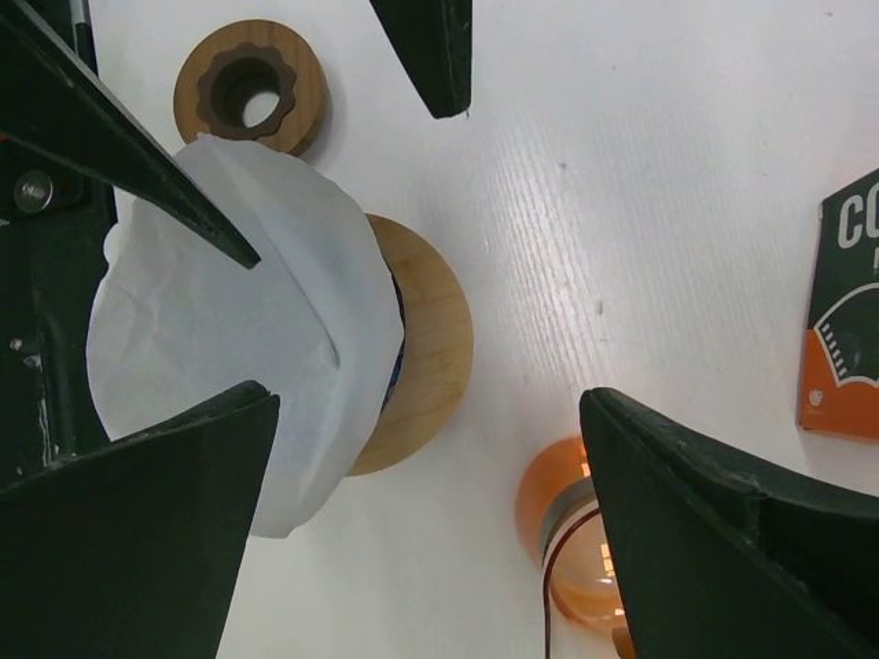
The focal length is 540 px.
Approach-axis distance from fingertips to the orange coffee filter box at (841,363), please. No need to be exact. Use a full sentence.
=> To be level with the orange coffee filter box at (841,363), the gripper must still advance 8 centimetres.
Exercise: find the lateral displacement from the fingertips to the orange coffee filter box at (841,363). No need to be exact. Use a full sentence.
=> Centering the tool tip on the orange coffee filter box at (841,363) calls for a sideways translation of 20 centimetres to the right.
